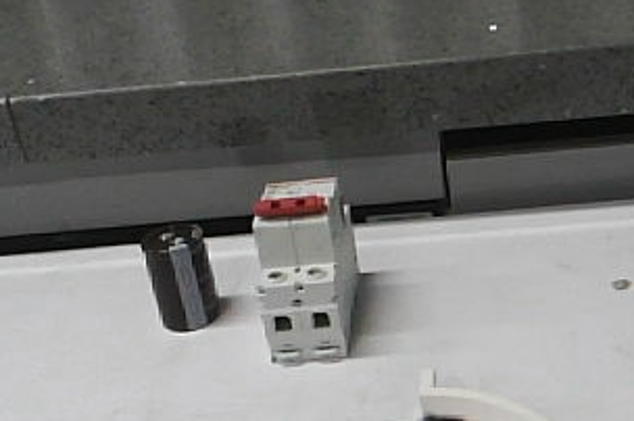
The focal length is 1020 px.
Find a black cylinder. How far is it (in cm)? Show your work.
Pixel: (174, 249)
Opposite edges: (169, 228), (194, 327)
Apparent size = sqrt((194 - 169)**2 + (327 - 228)**2) = 102 px
Real size ~ 5.0 cm
Depth = focal length * real size / apparent size = 1020 * 5.0 / 102 = 50.0 cm
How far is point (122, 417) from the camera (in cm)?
45.0
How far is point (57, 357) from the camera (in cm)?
50.1
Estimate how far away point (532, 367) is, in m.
0.448
